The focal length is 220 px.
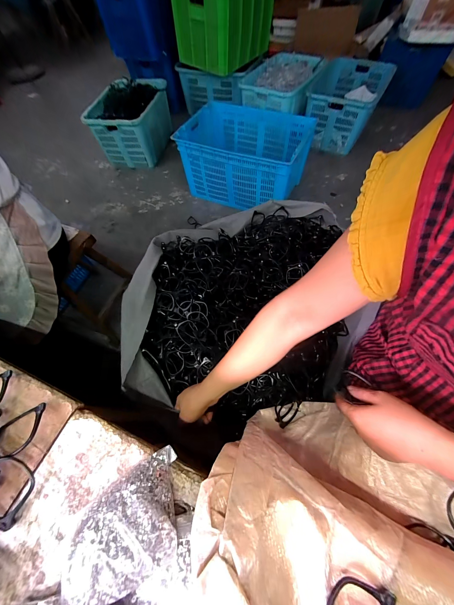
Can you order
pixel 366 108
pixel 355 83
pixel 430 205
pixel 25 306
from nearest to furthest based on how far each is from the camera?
pixel 430 205 → pixel 25 306 → pixel 366 108 → pixel 355 83

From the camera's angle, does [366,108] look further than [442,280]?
Yes

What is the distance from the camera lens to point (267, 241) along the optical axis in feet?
2.398

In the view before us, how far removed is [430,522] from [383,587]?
0.585 ft

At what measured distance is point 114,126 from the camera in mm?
1667

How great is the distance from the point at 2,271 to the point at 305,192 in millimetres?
1738

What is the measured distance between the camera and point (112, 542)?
0.190 metres

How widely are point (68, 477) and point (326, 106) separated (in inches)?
87.65

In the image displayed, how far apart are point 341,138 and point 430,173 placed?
194.2 centimetres

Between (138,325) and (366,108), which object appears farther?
(366,108)

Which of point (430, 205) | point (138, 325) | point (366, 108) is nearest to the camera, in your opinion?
point (430, 205)

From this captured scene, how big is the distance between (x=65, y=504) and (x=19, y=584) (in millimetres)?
63

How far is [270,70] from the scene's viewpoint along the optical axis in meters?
1.745

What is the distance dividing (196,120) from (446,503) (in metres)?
2.076

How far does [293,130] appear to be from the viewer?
1443mm

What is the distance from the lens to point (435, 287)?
17.5cm

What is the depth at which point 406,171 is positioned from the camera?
0.172 metres

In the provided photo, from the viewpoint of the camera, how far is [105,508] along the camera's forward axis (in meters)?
0.205

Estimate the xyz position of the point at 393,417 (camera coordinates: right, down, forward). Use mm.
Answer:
(214, 148, 281)

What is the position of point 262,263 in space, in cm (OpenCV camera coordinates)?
(11.2, -12.5, 69.6)

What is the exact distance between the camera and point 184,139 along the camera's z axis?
1.349m

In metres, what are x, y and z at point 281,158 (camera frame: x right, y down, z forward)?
(0.392, -1.040, 1.580)

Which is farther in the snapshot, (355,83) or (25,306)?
(355,83)
